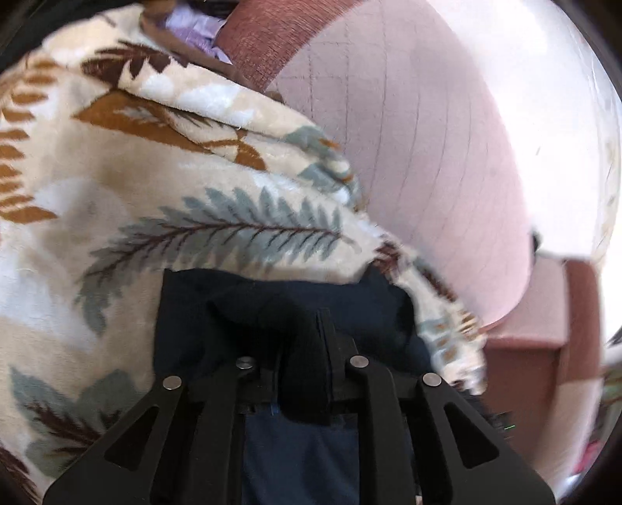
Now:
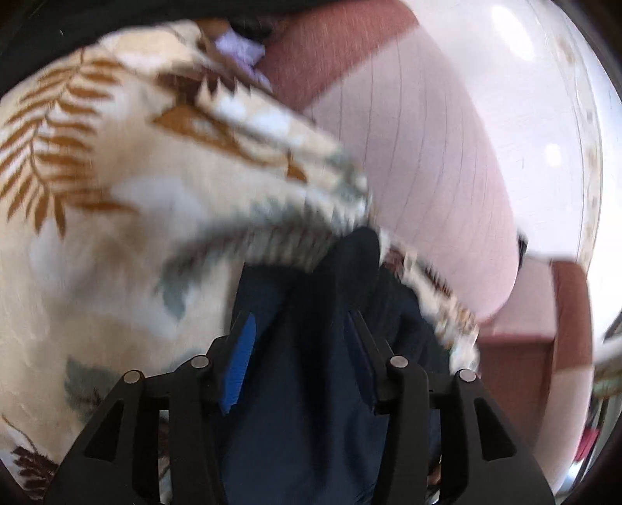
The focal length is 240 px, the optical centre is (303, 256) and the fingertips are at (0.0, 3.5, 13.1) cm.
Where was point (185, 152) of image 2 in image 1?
[110, 144]
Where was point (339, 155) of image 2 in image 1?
[307, 130]
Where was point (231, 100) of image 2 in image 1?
[158, 77]
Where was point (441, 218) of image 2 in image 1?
[444, 211]
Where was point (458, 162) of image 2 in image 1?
[463, 144]
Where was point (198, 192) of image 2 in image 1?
[122, 190]
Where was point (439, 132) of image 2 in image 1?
[437, 104]
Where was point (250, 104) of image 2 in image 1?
[181, 79]
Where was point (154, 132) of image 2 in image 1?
[80, 127]
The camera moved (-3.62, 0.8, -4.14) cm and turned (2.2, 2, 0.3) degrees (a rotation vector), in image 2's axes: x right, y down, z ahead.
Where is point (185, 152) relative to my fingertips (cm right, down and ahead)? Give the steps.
In image 1: (110, 144)
Lens distortion: too large to triangulate
Depth by eye ≈ 12.7 cm
Right of the camera ≈ -7.4 cm
Down from the camera ≈ -6.5 cm
Offset = (right, down, depth) - fingertips = (-7.4, -6.5, 12.7) - (0.0, 3.5, 13.1) = (-7.4, -10.0, -0.4) cm
Would closing now pinch that exact spot? no
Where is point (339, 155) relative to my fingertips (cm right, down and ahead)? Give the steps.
In image 1: (307, 130)
Lens distortion: significant, but it mostly cancels in the depth
With the camera's turn undone = (307, 130) rotated by (-2.2, -2, -0.3) degrees = (298, 142)
Disparity in x = 298 - 339 = -41 px
Pixels from centre = 298 - 303 = -5 px
Depth = (focal length × move right - pixels from centre × move ahead) / disparity = (240 × (-3.62) - (-5) × (-4.14)) / (-41) = (-868.8 - 20.7) / (-41) = -889.5 / (-41) = 21.7 cm
Right of the camera ≈ 3.5 cm
Down from the camera ≈ -9.8 cm
Offset = (right, down, depth) - fingertips = (3.5, -9.8, 21.7) - (0.0, 3.5, 13.1) = (3.5, -13.3, 8.6) cm
Would closing now pinch that exact spot? no
